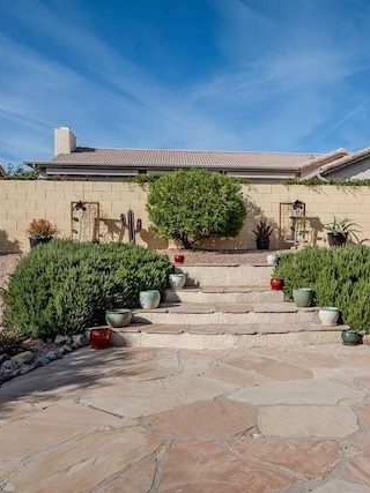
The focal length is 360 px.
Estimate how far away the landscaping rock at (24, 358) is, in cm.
379.9
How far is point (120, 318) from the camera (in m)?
4.49
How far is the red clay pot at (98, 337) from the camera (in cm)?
425.0
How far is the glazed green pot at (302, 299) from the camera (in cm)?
515.4
